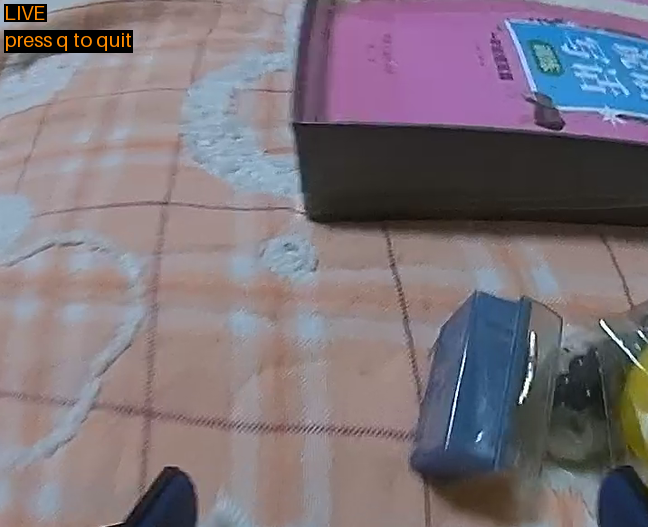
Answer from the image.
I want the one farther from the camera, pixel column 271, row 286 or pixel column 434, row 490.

pixel column 271, row 286

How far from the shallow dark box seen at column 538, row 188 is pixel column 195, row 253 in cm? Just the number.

11.4

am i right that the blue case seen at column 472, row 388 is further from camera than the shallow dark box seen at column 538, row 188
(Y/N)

N

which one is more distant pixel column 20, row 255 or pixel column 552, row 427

pixel column 20, row 255

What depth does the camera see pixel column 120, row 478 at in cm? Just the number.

13.6

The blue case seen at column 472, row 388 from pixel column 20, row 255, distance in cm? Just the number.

16.3

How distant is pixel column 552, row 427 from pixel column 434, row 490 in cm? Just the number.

3.4

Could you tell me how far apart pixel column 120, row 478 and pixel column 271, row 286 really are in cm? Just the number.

7.2

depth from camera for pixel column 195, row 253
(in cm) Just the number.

17.9

